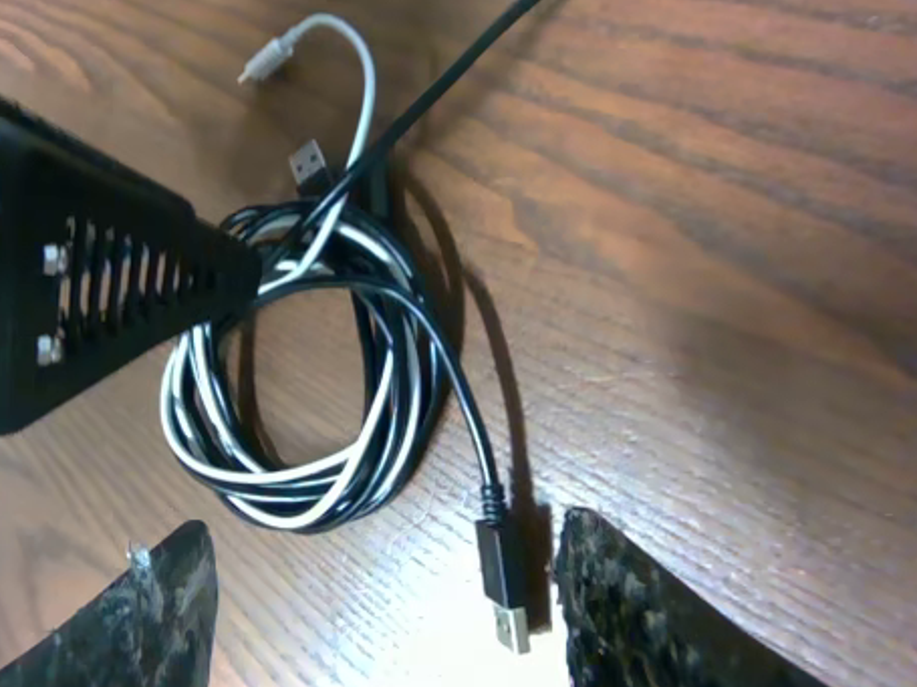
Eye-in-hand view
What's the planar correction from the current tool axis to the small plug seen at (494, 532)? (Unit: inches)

1.3 inches to the right, 1.8 inches down.

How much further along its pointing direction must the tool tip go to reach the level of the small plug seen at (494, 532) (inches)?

2.6 inches.

